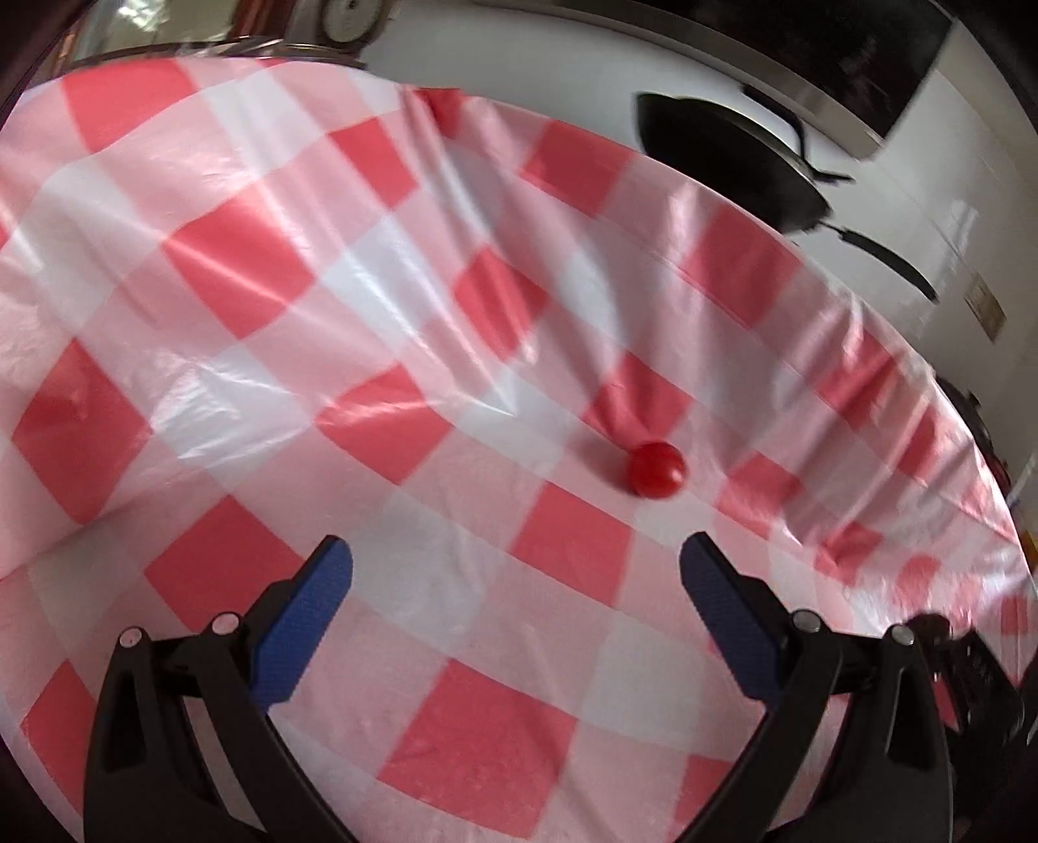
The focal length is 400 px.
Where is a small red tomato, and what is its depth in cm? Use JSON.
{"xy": [657, 472], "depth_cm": 21.8}
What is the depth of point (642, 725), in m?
0.124
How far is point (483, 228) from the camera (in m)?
0.221
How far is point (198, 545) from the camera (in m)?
0.113
